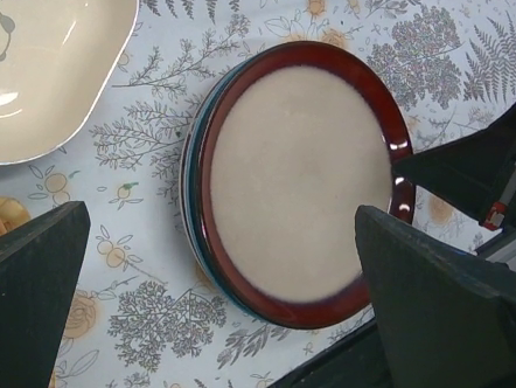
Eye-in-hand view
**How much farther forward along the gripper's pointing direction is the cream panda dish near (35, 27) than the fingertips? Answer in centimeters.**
About 13.8cm.

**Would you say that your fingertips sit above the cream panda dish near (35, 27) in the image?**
No.

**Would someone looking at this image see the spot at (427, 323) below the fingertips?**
Yes.

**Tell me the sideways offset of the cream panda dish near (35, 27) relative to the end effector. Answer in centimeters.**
Left 10.5cm.

